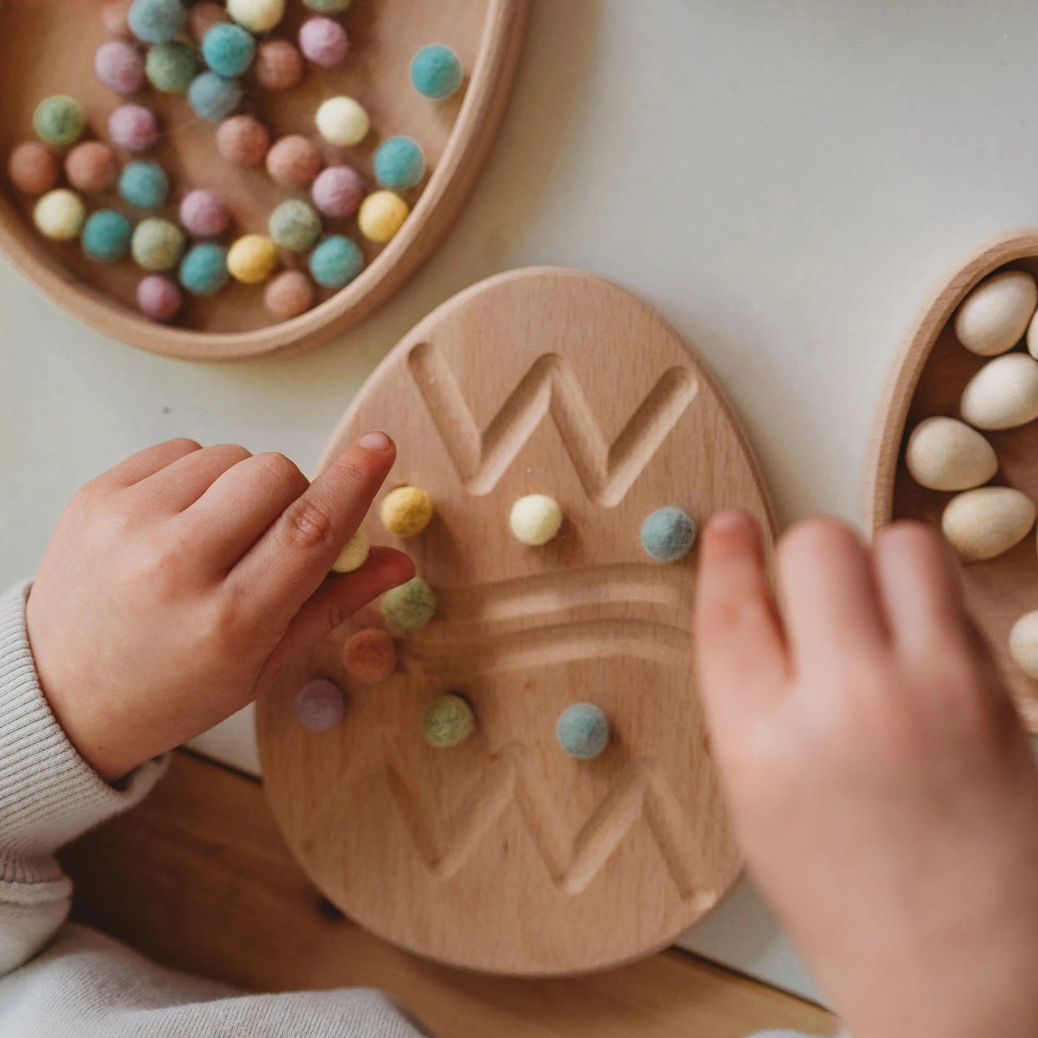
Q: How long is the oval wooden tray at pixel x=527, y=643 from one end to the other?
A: Approximately 7.7in.
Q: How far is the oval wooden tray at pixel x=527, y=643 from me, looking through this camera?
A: Approximately 15.4in.
